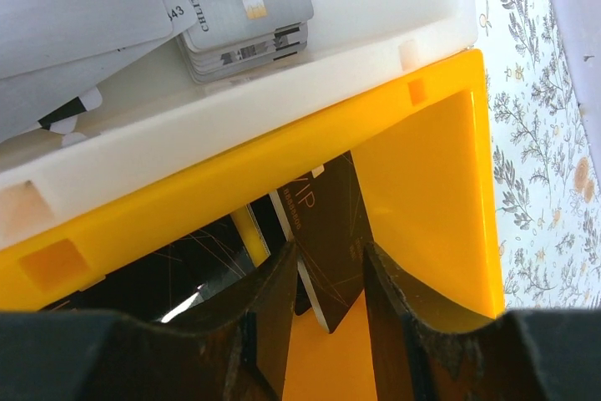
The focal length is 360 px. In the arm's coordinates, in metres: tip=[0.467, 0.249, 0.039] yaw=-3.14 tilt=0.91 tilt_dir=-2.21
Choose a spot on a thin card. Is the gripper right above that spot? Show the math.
Thin card: pixel (34, 35)
Where the gripper would land: (288, 232)
Error right in the picture ~ -0.087 m
Error up in the picture ~ 0.076 m
Picture right, in the arm's axes = (cos(yaw), sin(yaw)) = (cos(-3.14), sin(-3.14)) = (-1.000, -0.002)
Picture up, in the arm's axes = (-sin(yaw), cos(yaw)) = (0.002, -1.000)
Move = error right * picture right + error up * picture up = -0.087 * (-1.000, -0.002) + 0.076 * (0.002, -1.000) = (0.087, -0.076) m
New position = tip + move = (0.467, 0.249) + (0.087, -0.076) = (0.554, 0.173) m
Length of the move = sqrt(0.087**2 + (-0.076)**2) = 0.116 m
Lined up (within 0.02 m)? 0.116 >= 0.02, so no
